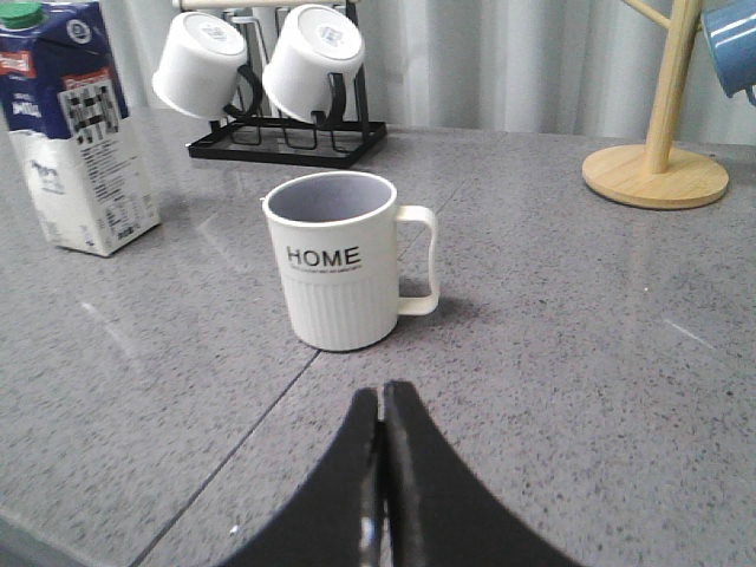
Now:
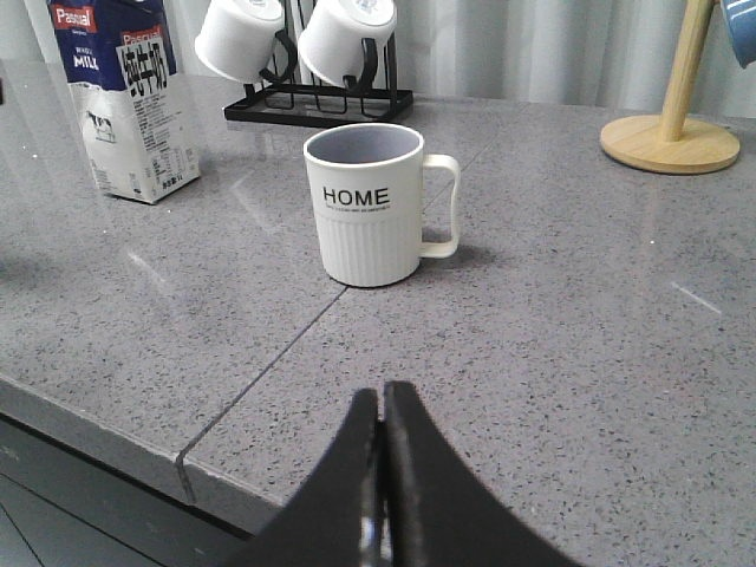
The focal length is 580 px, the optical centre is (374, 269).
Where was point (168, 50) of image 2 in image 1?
[118, 92]
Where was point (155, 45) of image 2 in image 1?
[103, 88]
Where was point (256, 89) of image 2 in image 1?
[222, 124]
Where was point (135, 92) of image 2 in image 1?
[82, 140]
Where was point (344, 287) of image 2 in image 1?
[315, 352]
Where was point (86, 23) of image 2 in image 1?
[24, 68]
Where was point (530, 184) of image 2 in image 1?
[513, 224]
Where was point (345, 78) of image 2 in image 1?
[313, 114]
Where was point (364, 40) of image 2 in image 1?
[331, 75]
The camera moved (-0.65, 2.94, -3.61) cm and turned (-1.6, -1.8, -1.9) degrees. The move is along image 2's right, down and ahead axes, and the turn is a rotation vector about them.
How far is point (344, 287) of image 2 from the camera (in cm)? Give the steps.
Match in image 1: (315, 352)
Lens distortion: small
Without the rotation = (315, 352) rotated by (1.6, 1.8, 1.9) degrees = (331, 334)
Parallax in y = 334 − 287 = 47 px
Pixels from centre = 334 − 269 = 65 px
Depth = (focal length × move down − pixels from centre × move ahead) / parallax = (580 × 2.94 − 65 × (-3.61)) / 47 = (1705.2 − (-234.65)) / 47 = 1939.85 / 47 = 41.3 cm
